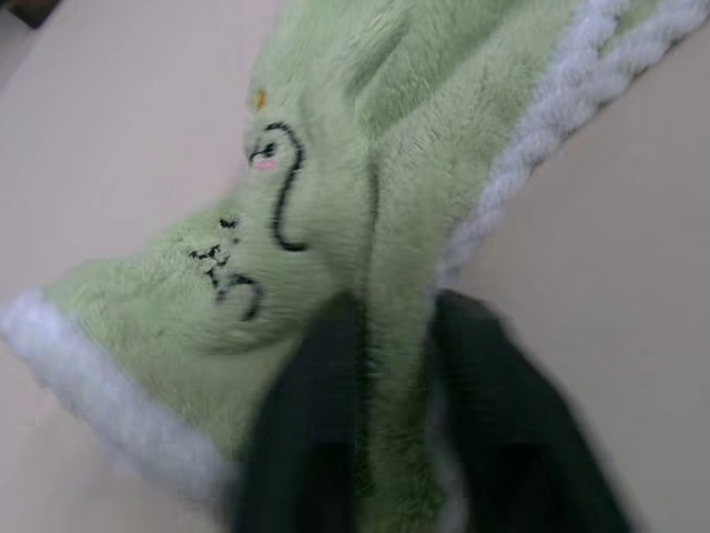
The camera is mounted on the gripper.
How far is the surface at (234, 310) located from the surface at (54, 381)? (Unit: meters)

0.043 meters.

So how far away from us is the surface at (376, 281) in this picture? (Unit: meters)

0.090 meters.

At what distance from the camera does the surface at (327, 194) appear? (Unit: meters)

0.103 meters.

